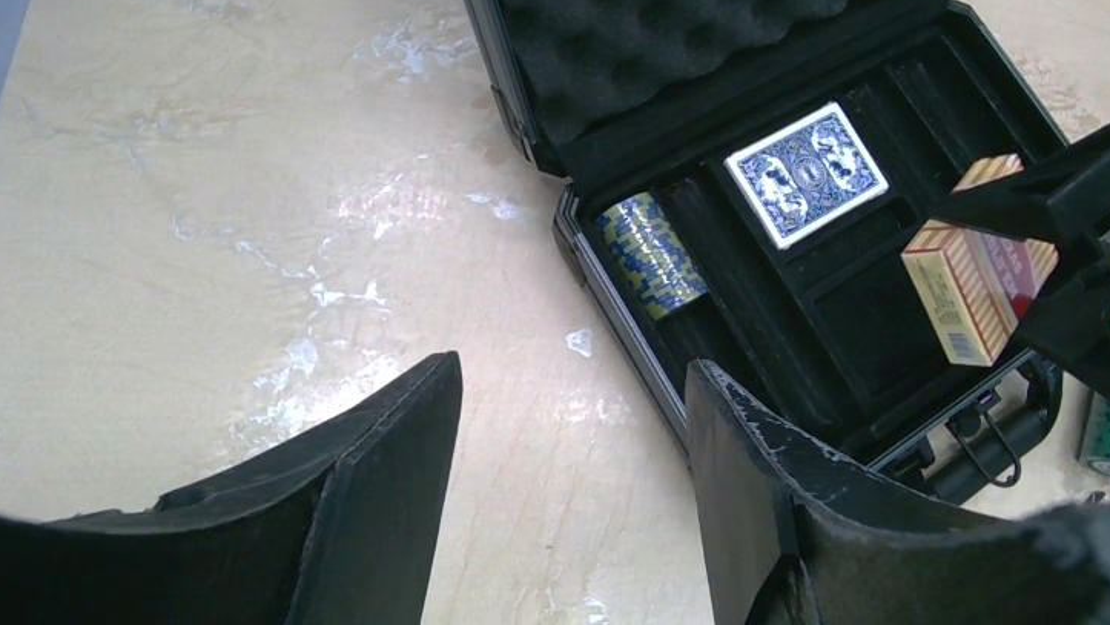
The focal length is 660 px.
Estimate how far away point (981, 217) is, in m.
0.287
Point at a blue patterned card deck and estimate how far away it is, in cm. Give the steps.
Pixel: (806, 172)
Endpoints: (782, 130), (832, 219)
Span in the image = sqrt((832 - 782)^2 + (219 - 130)^2) = 102 px
Real span ≈ 6.4 cm
Distance = focal length * real span / span in the image = 660 * 6.4 / 102 = 41.4 cm
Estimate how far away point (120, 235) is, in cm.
36.4
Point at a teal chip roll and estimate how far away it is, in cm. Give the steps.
Pixel: (657, 271)
Endpoints: (618, 202), (681, 308)
Span in the image = sqrt((681 - 618)^2 + (308 - 202)^2) = 123 px
Real span ≈ 6.7 cm
Distance = focal length * real span / span in the image = 660 * 6.7 / 123 = 36.0 cm
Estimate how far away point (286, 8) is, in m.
0.415
